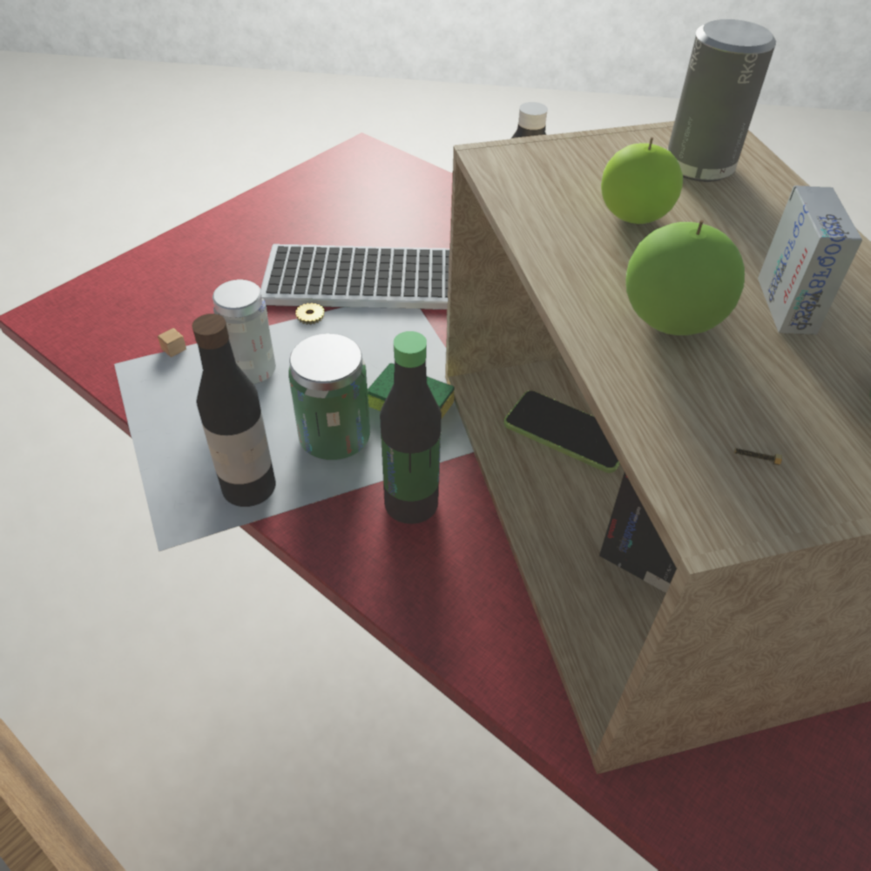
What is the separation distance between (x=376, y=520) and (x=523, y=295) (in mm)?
313

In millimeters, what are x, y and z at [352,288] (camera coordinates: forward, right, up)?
(1100, -116, 204)

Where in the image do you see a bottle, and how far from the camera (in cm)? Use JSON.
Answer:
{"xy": [232, 418], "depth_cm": 76.1}

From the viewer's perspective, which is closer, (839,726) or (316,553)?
(839,726)

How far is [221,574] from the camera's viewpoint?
172.8cm

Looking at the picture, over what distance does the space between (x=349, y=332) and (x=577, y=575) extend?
0.464m

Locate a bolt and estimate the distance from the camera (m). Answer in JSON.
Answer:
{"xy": [760, 455], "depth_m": 0.501}

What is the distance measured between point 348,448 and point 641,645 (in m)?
0.376

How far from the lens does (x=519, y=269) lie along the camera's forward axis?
0.646m

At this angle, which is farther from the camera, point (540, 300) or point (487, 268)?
point (487, 268)

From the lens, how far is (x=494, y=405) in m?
0.959

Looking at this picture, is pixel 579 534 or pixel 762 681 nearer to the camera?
pixel 762 681

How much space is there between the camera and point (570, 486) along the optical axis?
87.5 cm

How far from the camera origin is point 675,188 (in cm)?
65.1

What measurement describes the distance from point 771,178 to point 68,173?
9.053 feet

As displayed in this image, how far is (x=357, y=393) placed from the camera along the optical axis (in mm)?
847

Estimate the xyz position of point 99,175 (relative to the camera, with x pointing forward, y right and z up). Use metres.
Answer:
(2.846, -1.208, 0.935)

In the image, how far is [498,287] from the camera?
0.907 m

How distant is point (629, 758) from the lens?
66.6 centimetres
